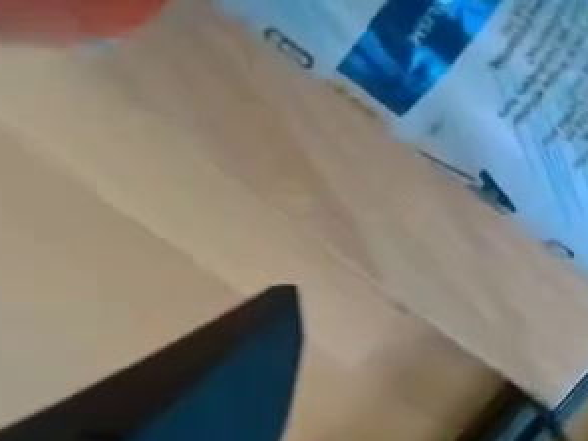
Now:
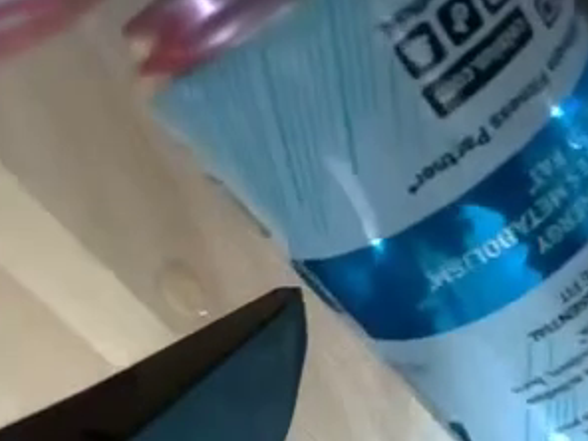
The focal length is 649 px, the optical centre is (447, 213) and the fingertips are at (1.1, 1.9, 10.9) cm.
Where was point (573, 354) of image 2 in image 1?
[528, 73]
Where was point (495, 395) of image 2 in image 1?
[489, 126]
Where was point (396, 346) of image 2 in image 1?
[413, 114]
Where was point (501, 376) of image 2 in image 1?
[486, 106]
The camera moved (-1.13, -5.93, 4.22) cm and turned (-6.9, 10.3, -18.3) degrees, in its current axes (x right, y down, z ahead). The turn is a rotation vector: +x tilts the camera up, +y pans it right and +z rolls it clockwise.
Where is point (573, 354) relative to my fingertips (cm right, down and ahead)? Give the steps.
Match in image 1: (528, 73)
Lens distortion: small
With the camera's turn undone = (528, 73) rotated by (6.9, -10.3, 18.3) degrees = (467, 7)
Shift in y = 7 - 354 = -347 px
Pixels from centre = 7 - 213 = -206 px
Depth = (focal length * move down - pixels from centre * move ahead) / shift = (649 * (-5.93) - (-206) * 4.22) / (-347) = (-3848.57 - (-869.32)) / (-347) = -2979.25 / (-347) = 8.6 cm
Right of the camera = (x - centre x) * depth / focal length = (573 - 447) * 8.6 / 649 = 1.7 cm
Down from the camera = (y - centre y) * depth / focal length = (354 - 213) * 8.6 / 649 = 1.9 cm
Offset = (right, down, depth) - fingertips = (1.7, 1.9, 8.6) - (1.1, 1.9, 10.9) = (0.6, 0.0, -2.3) cm
Between the fingers? yes
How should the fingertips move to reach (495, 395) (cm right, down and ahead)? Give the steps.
Match in image 1: (489, 126)
Lens distortion: small
With the camera's turn undone = (489, 126) rotated by (6.9, -10.3, 18.3) degrees = (412, 45)
Shift in y = 45 - 395 = -350 px
Pixels from centre = 45 - 213 = -168 px
Depth = (focal length * move down - pixels from centre * move ahead) / shift = (649 * (-5.93) - (-168) * 4.22) / (-350) = (-3848.57 - (-708.96)) / (-350) = -3139.61 / (-350) = 9.0 cm
Right of the camera = (x - centre x) * depth / focal length = (495 - 447) * 9.0 / 649 = 0.7 cm
Down from the camera = (y - centre y) * depth / focal length = (395 - 213) * 9.0 / 649 = 2.5 cm
Offset = (right, down, depth) - fingertips = (0.7, 2.5, 9.0) - (1.1, 1.9, 10.9) = (-0.4, 0.6, -1.9) cm
Between the fingers? yes
